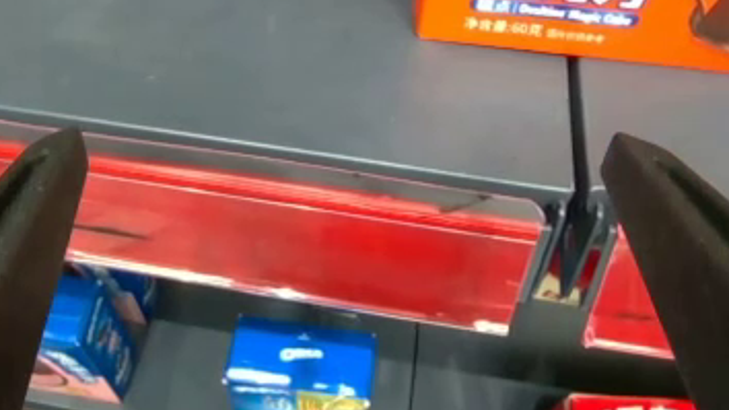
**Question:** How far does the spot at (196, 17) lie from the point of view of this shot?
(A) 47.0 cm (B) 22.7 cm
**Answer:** (B) 22.7 cm

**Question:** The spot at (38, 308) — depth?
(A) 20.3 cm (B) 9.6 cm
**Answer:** (B) 9.6 cm

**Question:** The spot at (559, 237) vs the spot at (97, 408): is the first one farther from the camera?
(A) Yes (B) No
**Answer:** (B) No

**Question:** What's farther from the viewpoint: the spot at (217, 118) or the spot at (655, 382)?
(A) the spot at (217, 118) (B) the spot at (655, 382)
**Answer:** (B) the spot at (655, 382)

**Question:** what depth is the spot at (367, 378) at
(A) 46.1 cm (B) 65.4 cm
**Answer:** (A) 46.1 cm

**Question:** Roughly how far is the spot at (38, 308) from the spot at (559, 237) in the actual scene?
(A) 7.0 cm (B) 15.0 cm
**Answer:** (B) 15.0 cm

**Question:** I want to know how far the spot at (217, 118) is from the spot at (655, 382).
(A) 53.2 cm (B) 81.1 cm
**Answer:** (A) 53.2 cm

